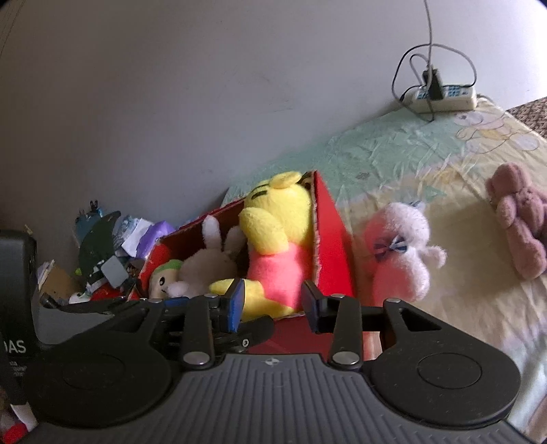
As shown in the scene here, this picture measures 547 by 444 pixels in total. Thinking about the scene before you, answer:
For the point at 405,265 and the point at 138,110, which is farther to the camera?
the point at 138,110

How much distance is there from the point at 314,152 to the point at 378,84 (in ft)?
0.823

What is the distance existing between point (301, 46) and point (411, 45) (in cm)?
28.2

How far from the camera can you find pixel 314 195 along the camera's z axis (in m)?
0.256

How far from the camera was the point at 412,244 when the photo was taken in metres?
0.243

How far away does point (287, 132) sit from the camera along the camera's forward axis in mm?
651

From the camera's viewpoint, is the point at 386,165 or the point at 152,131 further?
the point at 152,131

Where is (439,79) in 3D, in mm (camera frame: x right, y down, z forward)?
(363, -313, 407)

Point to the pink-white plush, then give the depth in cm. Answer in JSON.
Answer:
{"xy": [401, 252], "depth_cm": 24.0}

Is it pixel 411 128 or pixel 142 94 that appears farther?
pixel 142 94

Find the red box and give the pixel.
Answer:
(333, 259)

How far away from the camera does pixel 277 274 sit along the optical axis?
0.189 m

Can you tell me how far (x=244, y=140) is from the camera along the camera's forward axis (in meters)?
0.677

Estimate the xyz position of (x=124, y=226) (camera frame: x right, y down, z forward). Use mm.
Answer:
(-486, 14, 731)

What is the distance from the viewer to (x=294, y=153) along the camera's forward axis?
0.688m

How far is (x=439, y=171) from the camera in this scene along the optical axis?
13.72 inches

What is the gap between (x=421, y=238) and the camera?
244 millimetres

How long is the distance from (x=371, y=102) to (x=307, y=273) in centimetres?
55.7

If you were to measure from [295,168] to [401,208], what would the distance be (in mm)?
390
